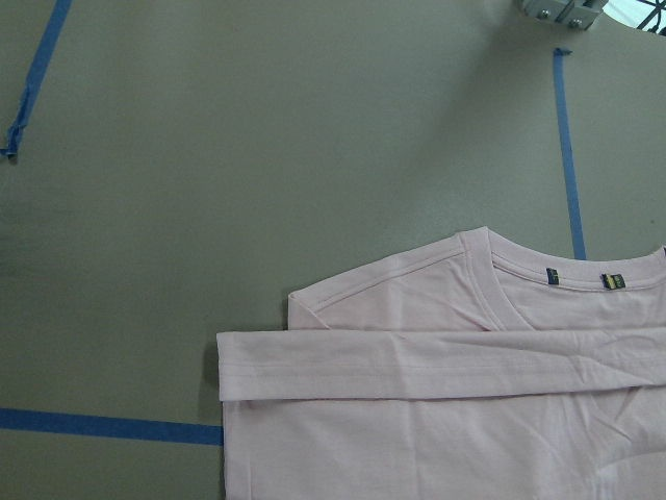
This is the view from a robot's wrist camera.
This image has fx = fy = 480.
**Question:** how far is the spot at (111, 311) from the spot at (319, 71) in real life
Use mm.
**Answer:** Around 228mm.

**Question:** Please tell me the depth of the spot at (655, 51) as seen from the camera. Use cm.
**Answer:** Around 46.7cm.

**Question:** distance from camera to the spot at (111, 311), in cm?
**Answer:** Around 27.9cm.

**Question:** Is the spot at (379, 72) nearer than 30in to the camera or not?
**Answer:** Yes.

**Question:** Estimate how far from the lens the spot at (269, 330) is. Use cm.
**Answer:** Around 29.5cm.

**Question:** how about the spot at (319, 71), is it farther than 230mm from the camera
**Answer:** Yes.

